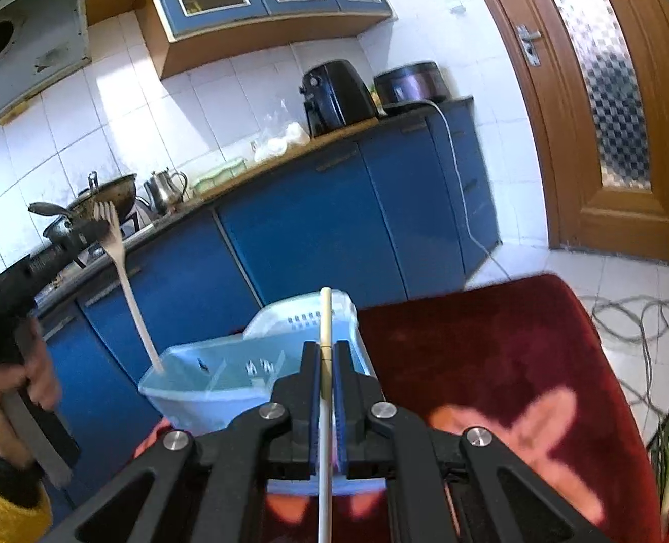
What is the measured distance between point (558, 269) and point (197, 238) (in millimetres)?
1418

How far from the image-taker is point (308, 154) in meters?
0.77

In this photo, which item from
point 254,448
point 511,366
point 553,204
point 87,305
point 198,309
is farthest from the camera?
point 553,204

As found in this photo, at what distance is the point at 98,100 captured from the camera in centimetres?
77.8

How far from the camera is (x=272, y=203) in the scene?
743 mm

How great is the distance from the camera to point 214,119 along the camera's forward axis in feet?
3.52

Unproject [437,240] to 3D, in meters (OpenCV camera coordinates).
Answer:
(0.398, -0.121, 1.154)

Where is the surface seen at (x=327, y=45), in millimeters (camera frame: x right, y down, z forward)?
(-25, -1169, 1303)

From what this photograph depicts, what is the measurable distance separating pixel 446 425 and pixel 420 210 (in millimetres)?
931

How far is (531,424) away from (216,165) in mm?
1237

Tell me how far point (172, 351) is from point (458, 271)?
123.3cm

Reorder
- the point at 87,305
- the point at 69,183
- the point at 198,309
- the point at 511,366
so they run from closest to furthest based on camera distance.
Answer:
the point at 511,366, the point at 87,305, the point at 198,309, the point at 69,183

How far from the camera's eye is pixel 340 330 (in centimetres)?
20.6

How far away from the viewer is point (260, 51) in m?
1.12

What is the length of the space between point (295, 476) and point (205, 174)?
1.20m

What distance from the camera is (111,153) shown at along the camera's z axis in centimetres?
86.1

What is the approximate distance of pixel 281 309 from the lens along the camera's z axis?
38.4cm

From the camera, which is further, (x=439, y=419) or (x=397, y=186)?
(x=397, y=186)

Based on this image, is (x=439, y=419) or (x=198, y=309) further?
(x=198, y=309)

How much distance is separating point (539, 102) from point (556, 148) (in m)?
0.21

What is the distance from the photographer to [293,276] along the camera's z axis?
0.81 m

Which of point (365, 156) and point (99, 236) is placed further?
point (365, 156)

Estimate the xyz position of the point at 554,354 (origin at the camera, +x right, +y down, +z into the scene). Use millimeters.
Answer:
(224, 83, 250)
